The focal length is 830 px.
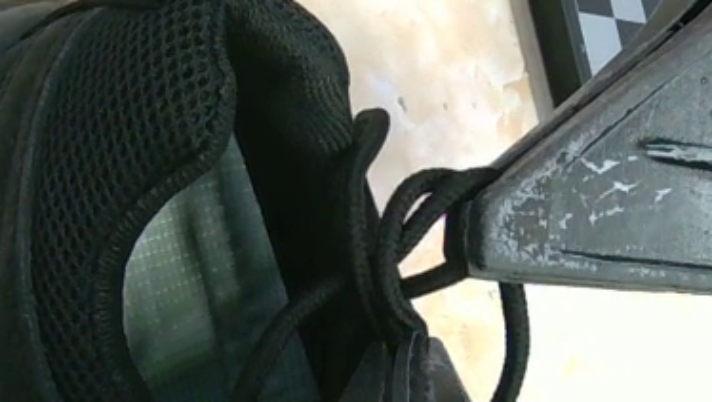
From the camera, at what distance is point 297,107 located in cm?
13.6

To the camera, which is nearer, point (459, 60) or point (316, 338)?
point (316, 338)

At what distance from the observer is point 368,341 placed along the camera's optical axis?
13.4 centimetres

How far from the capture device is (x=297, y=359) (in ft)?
0.453

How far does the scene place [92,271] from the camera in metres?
0.122

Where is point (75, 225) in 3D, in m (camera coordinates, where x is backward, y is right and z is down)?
(-0.122, -0.040, 0.004)

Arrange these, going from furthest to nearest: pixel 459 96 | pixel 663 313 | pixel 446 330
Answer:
pixel 663 313 > pixel 459 96 > pixel 446 330

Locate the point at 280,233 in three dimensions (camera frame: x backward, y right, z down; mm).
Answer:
(-144, -13, 6)

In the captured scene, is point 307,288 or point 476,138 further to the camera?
point 476,138

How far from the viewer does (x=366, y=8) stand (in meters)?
0.321

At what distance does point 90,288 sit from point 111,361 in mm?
11

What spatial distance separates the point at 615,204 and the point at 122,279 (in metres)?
0.081

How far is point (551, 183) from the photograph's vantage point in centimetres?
13.5

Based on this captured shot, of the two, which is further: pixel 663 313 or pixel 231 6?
pixel 663 313

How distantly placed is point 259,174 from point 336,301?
2.6cm

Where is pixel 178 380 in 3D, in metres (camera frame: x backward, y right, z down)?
(-0.139, -0.030, 0.030)

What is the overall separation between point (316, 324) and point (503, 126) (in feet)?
0.795

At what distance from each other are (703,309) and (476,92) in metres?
0.209

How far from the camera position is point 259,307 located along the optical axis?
0.477ft

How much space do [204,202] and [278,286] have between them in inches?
0.77

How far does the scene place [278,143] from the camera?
5.50 inches

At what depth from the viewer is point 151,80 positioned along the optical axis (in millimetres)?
118

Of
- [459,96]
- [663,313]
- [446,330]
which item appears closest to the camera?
[446,330]
